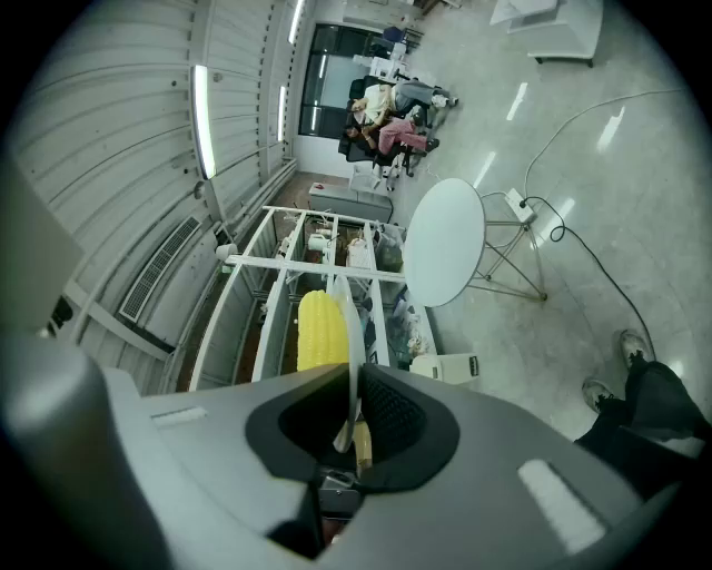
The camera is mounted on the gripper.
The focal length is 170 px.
- Need the closer of point (358,188) and the table near (444,243) to the camera. Use a full sentence.
- Comparing point (358,188) and the table near (444,243), the smaller distance from the camera belongs to the table near (444,243).
- Pick the farther one: point (484,337) or point (293,362). Use a full sentence.
- Between point (484,337) and point (293,362), the one lying at greater depth is point (293,362).
- Can you tell me whether point (328,268) or point (426,189) is closer to the camera? Use a full sentence.
- Between point (426,189) and point (328,268), the nearer to the camera turns out to be point (328,268).
- What depth does the camera see point (366,284) at? Tell me briefly.
- The camera depth at point (366,284) is 1.71 metres.
